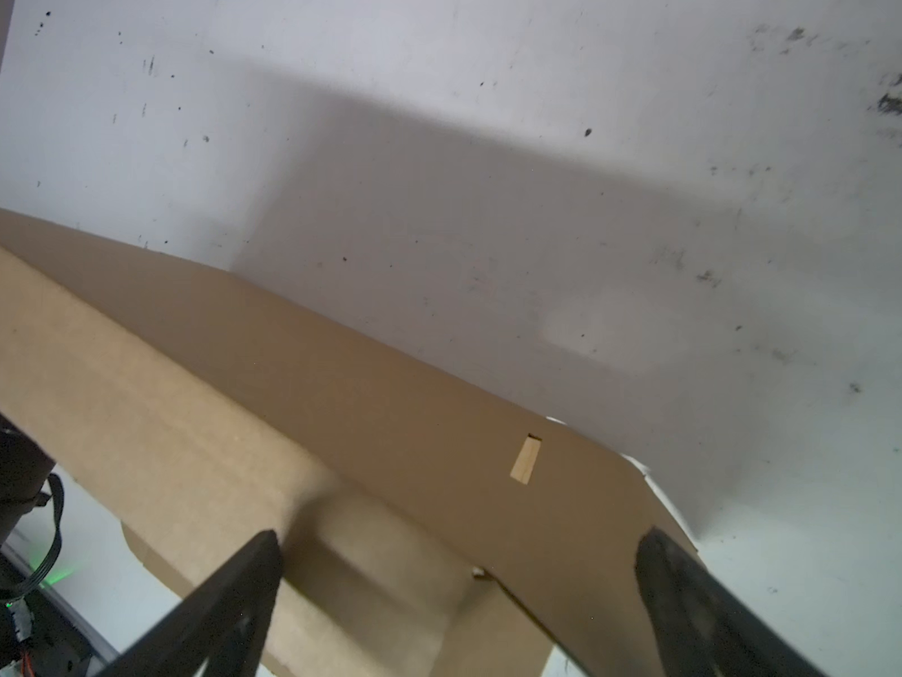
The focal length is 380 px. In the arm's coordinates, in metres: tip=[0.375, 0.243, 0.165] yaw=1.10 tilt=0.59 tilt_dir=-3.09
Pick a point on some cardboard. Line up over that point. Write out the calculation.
Cardboard: pixel (222, 412)
Where the gripper would land: (455, 550)
Error right in the picture ≈ -0.066 m
Error up in the picture ≈ 0.029 m
Picture right, in the arm's axes = (cos(yaw), sin(yaw)) = (cos(1.10), sin(1.10)) = (0.454, 0.891)
Picture up, in the arm's axes = (-sin(yaw), cos(yaw)) = (-0.891, 0.454)
Move = error right × picture right + error up × picture up = -0.066 × (0.454, 0.891) + 0.029 × (-0.891, 0.454) = (-0.056, -0.046) m
Target = tip + move = (0.375, 0.243) + (-0.056, -0.046) = (0.319, 0.197) m
Distance to move = √((-0.056)² + (-0.046)²) = 0.072 m
Lined up before moving (within 0.02 m)? 0.072 ≥ 0.02, so no
